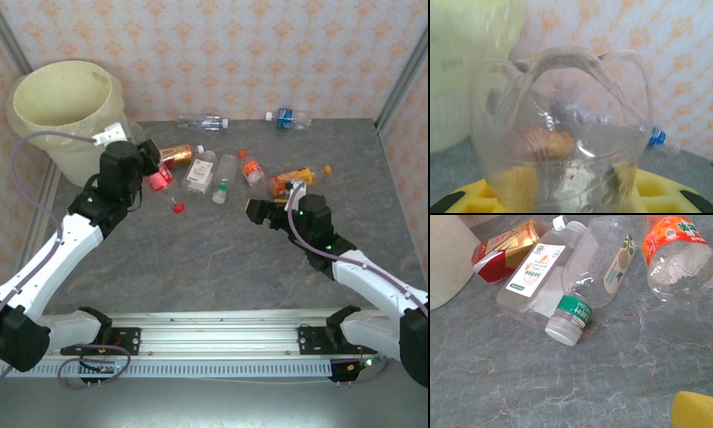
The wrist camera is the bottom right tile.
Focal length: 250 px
### From the tips of the fingers, how far forward along the approach axis is the white label located at (535, 274)?
264 millimetres

### Is the white label located at (535, 274) on the left or right of the gripper as seen in the photo?
left

